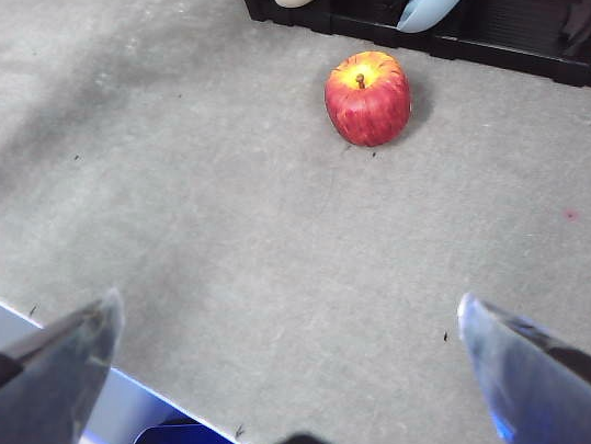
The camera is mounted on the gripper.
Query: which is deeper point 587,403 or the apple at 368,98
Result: apple at 368,98
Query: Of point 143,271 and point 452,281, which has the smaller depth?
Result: point 452,281
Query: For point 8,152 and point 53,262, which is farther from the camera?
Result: point 8,152
